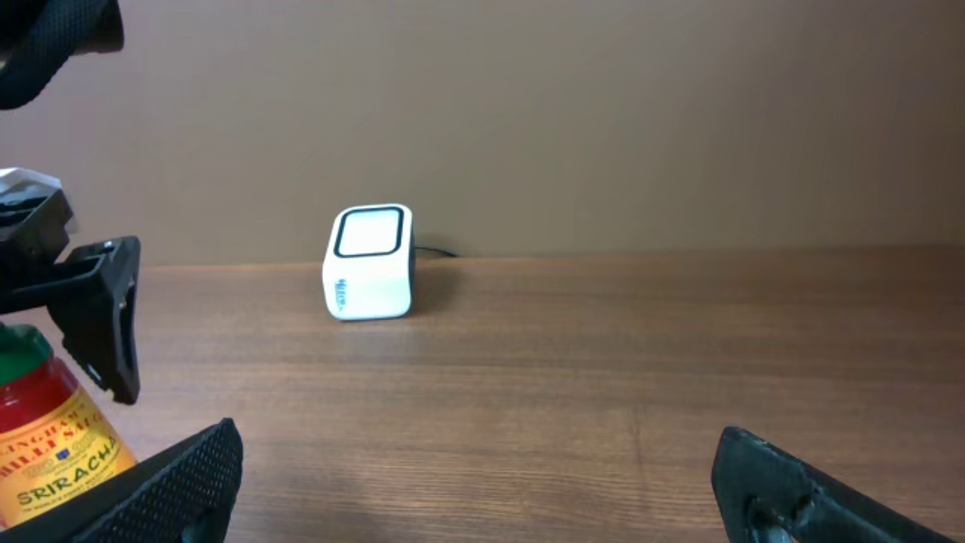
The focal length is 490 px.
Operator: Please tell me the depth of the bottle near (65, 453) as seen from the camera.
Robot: about 22.6 cm
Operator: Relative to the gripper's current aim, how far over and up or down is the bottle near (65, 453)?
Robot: 19.3 cm left / 10.1 cm down
